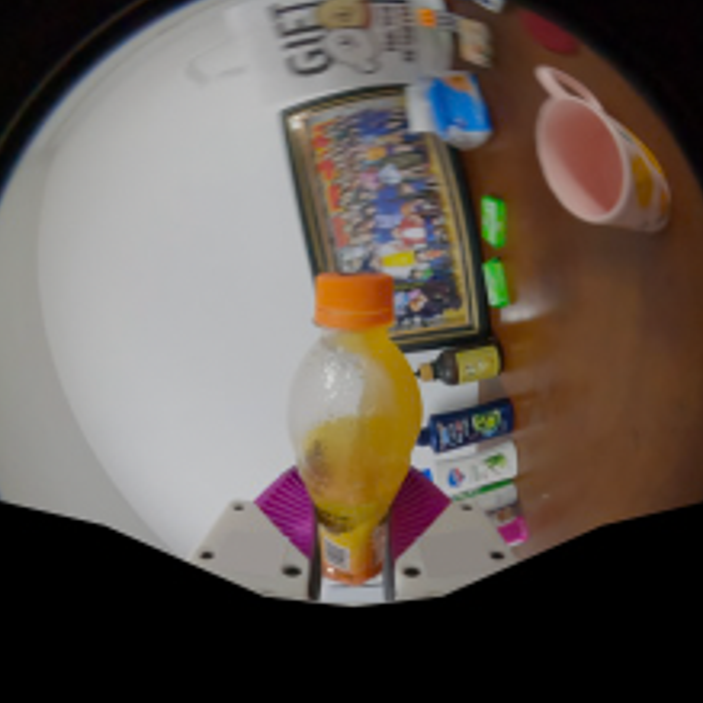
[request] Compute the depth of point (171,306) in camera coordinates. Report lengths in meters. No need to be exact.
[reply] Around 0.66m
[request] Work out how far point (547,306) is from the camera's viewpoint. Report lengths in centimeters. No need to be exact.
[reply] Around 32cm
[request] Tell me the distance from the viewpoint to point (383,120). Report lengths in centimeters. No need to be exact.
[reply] Around 44cm
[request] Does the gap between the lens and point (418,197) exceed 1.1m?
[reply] No
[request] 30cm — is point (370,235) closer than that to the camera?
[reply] No
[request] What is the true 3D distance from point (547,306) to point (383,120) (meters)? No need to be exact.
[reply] Around 0.49m
